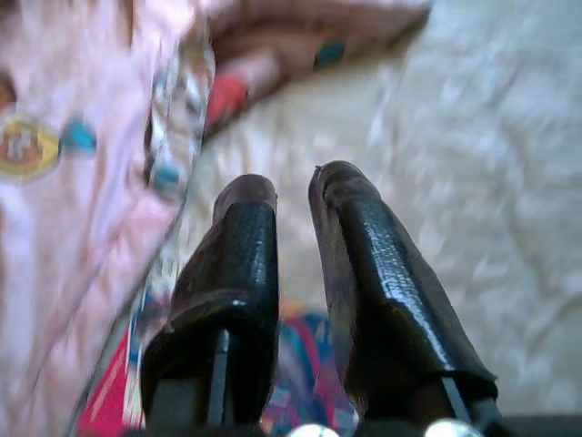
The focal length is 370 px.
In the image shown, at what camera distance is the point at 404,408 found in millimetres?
70

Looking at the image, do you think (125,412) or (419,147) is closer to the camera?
(125,412)

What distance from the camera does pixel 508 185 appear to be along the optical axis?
392 millimetres

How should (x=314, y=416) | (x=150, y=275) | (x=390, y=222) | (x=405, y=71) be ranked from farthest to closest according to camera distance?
(x=405, y=71) → (x=150, y=275) → (x=314, y=416) → (x=390, y=222)

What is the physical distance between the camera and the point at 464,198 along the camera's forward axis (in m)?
0.386

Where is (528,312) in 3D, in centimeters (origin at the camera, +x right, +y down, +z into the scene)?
(21.6, 8.6, 32.1)

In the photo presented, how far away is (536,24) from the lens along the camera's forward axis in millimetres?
528

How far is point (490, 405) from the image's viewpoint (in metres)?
0.065

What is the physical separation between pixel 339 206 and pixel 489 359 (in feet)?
0.993

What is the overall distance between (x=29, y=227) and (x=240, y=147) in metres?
0.227

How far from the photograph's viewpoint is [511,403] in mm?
285

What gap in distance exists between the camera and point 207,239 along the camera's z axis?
78 millimetres

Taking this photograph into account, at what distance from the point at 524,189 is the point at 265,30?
1.196ft

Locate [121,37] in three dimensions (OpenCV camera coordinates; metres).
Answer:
(-0.237, -0.254, 0.514)

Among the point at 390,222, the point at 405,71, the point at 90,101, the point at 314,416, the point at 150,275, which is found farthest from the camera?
the point at 405,71

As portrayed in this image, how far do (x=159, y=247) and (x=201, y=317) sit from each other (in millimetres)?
303

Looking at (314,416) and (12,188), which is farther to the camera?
(12,188)

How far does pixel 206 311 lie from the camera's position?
6.9 centimetres

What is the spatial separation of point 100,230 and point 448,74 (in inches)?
18.45

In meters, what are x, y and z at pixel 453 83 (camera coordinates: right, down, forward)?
(0.220, -0.176, 0.476)

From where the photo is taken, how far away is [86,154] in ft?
1.246

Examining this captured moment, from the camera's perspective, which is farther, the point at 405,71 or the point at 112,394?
the point at 405,71

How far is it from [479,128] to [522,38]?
0.651 ft
